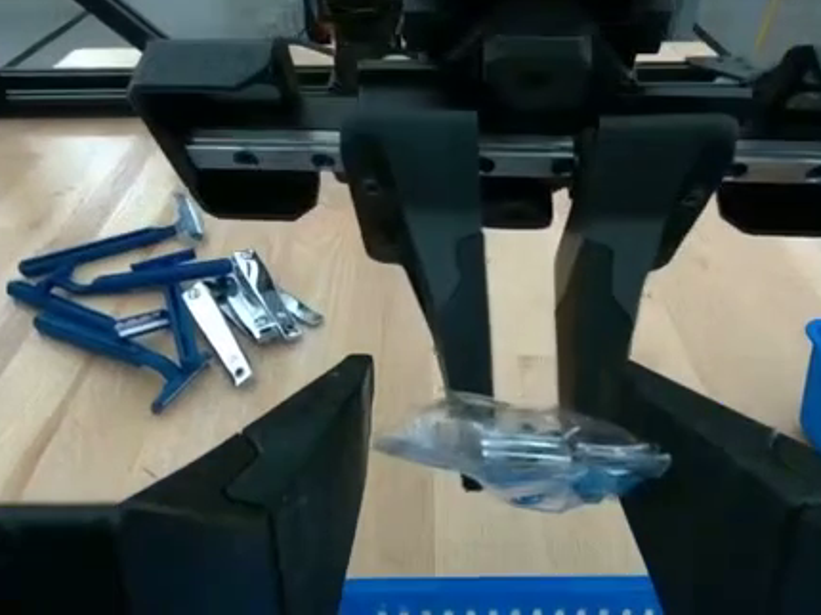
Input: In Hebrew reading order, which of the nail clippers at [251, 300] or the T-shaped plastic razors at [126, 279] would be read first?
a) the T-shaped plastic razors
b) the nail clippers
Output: b
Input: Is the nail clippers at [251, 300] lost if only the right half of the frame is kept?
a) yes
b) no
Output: a
